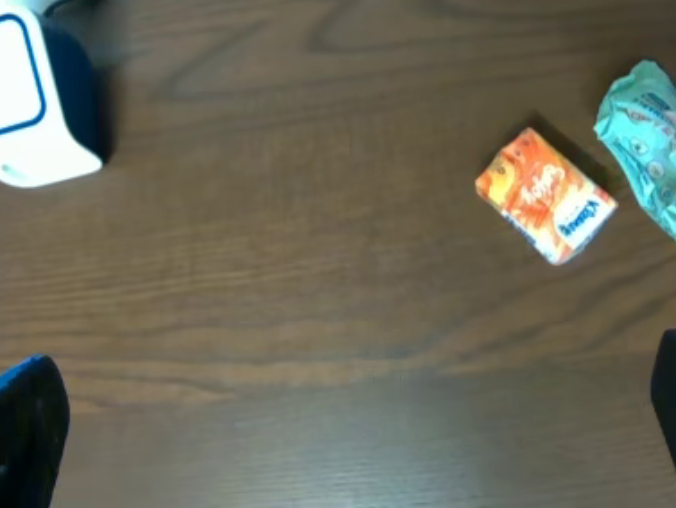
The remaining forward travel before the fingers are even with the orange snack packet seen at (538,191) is 257 mm.
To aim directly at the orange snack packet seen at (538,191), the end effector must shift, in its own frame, down.
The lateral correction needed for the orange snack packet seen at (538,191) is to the right.
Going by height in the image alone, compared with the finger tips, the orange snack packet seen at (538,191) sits higher.
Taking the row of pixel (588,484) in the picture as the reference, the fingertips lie above it.
